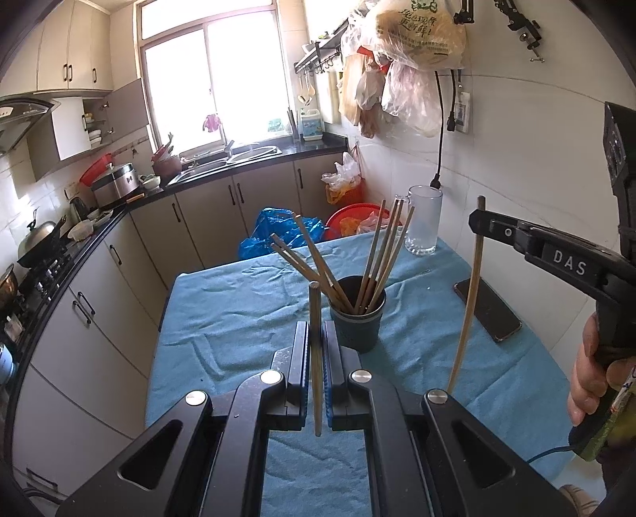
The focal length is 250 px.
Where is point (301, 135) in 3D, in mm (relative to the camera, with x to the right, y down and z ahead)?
(-114, -982, 1674)

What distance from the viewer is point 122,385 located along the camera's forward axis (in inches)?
30.35

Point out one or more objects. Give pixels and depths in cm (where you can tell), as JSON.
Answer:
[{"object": "blue cloth", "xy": [238, 317], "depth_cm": 45.8}, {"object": "chopstick", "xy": [471, 294]}, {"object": "glass mug", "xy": [423, 222]}, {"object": "dark cup", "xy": [358, 317], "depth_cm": 30.7}, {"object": "black phone", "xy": [487, 308], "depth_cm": 38.5}]

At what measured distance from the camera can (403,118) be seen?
59.7cm

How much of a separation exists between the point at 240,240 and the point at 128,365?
1.03 metres

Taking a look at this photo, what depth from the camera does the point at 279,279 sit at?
537 millimetres

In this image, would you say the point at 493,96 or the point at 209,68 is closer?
the point at 493,96

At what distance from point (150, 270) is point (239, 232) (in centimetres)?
69.6

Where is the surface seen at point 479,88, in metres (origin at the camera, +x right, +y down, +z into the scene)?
(0.410, -0.441, 0.385)

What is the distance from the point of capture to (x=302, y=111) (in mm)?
1534

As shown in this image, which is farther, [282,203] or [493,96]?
[282,203]

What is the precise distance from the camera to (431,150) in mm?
682

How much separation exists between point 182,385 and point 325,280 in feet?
0.99

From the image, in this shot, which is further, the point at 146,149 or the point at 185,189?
the point at 146,149

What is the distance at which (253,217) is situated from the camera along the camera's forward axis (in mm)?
1471

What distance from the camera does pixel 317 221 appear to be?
87.8 cm

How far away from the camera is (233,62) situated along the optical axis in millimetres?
1332

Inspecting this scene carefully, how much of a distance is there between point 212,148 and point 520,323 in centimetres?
212.3
